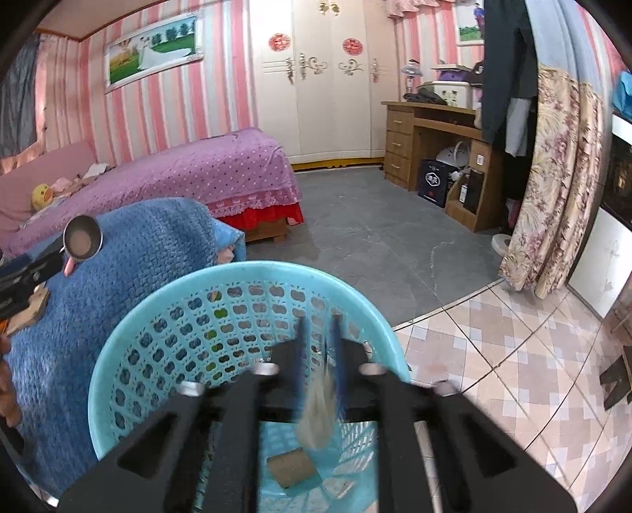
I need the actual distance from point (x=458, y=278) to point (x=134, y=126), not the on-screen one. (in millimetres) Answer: Best guess: 3461 mm.
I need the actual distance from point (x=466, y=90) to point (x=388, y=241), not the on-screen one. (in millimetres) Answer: Best guess: 1344 mm.
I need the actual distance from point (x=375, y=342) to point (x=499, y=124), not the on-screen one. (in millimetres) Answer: Best guess: 1250 mm.
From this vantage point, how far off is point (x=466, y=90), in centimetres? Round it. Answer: I'd say 119 cm.
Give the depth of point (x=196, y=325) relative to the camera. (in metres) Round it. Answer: Looks like 0.24 m.
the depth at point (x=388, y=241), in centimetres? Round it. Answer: 123 cm or so.
